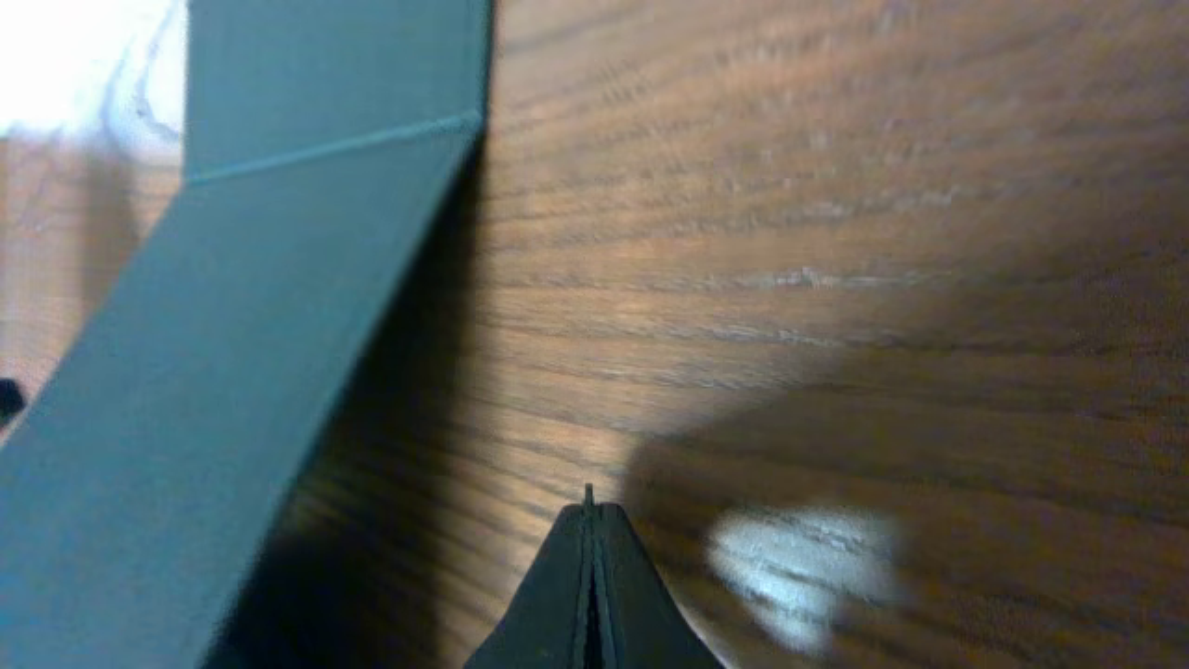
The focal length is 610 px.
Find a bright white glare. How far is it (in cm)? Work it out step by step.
Location: (799, 558)
Edges: (725, 582), (894, 582)
Size in pixels = 894 - 725 = 169 px
Physical size ≈ 2.3 cm
Distance = focal length · physical size / size in pixels = 610 · 2.3 / 169 = 8.3 cm
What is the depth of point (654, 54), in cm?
9.8
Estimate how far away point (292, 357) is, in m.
0.119
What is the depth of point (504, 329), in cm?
12.2
